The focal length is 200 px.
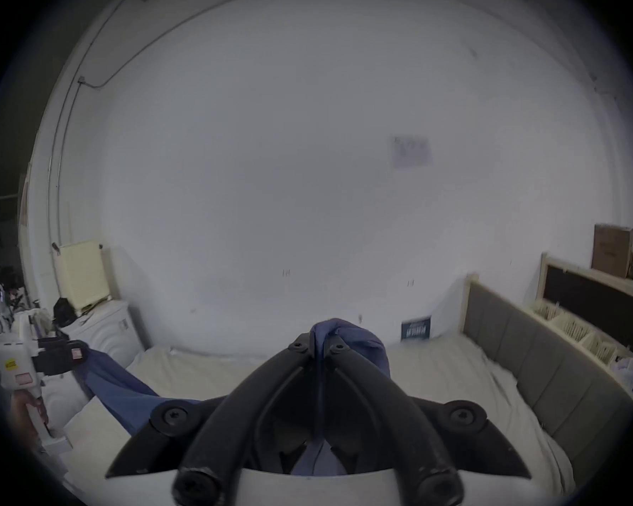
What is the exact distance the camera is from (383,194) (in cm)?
87.8

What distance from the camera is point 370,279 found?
37.53 inches

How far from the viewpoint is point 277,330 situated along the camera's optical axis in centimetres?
102.8

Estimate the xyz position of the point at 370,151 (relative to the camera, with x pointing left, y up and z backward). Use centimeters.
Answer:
(-25.3, 47.6, -84.3)

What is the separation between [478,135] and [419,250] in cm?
77.3

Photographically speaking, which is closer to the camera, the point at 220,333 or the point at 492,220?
the point at 492,220

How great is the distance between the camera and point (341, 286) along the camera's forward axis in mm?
968

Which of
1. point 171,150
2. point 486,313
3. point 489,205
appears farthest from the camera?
point 171,150

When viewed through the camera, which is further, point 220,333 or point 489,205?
point 220,333

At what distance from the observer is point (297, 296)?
39.04 inches

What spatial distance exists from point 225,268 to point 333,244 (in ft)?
1.885

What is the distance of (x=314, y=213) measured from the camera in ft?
3.010

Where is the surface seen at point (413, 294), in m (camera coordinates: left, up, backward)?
(-0.498, -0.215, -0.951)

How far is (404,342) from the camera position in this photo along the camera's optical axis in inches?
38.82

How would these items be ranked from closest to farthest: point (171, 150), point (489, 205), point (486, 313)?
point (486, 313) → point (489, 205) → point (171, 150)

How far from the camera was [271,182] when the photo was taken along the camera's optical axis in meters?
0.904

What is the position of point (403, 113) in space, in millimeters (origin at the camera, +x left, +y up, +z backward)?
(-435, 694, -785)

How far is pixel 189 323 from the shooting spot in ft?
3.556

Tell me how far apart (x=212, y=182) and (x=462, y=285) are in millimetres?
1449

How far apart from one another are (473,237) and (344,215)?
2.347 feet

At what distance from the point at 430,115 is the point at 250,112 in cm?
93.7

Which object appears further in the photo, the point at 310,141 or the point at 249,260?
the point at 249,260

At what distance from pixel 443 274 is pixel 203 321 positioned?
1.397 m
